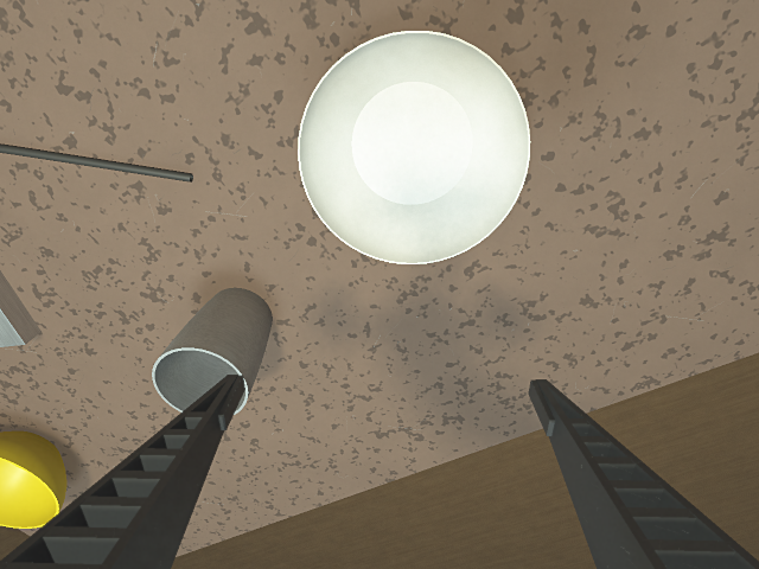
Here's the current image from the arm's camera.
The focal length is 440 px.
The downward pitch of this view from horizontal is 59 deg.
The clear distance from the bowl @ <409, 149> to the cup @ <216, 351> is 10.1 centimetres.
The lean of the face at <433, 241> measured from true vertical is 34 deg.
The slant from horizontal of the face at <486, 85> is 54 deg.
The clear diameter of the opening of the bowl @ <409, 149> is 13.3 centimetres.
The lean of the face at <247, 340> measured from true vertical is 3 deg.
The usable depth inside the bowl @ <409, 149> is 3.8 centimetres.
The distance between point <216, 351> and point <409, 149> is 18.4 centimetres.
